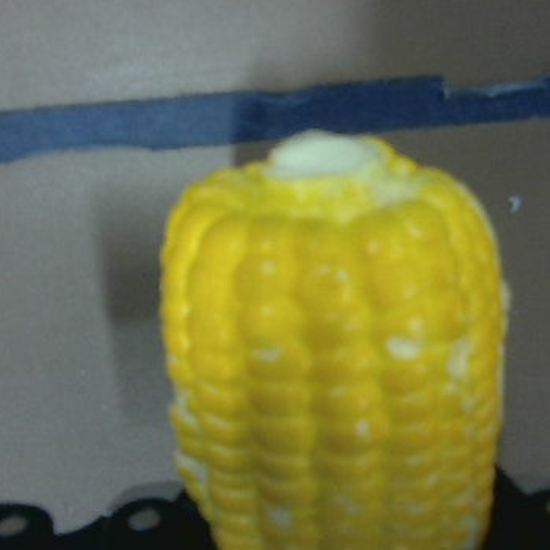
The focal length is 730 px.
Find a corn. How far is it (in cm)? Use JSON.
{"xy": [334, 295], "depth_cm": 9.7}
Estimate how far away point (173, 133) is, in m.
0.146
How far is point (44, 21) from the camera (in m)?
0.140
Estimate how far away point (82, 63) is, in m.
0.142
